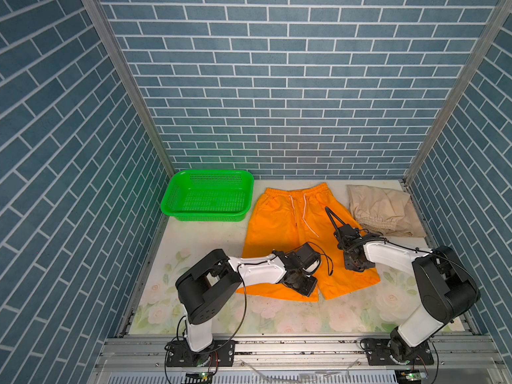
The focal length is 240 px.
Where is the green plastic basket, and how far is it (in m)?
(195, 195), 1.182 m
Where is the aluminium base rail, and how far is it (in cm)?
(130, 366), 75.3 cm
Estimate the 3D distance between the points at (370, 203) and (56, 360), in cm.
114.4
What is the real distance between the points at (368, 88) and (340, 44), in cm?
20.1
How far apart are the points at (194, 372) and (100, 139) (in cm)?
77.1
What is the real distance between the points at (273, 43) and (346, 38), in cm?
24.1
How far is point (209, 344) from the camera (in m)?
0.647
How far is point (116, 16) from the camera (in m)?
0.757
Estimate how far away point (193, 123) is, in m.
1.041
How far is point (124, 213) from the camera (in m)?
0.875
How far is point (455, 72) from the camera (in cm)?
88.6
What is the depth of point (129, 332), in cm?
80.0
